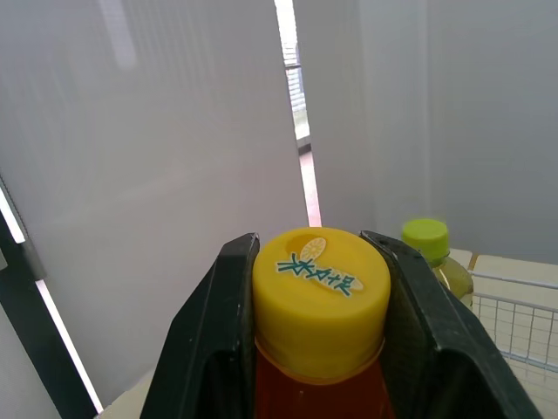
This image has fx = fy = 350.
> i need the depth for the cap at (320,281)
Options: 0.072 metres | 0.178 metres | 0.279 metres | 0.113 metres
0.072 metres
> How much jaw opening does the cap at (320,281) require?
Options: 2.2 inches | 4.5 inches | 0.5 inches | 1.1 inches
1.1 inches
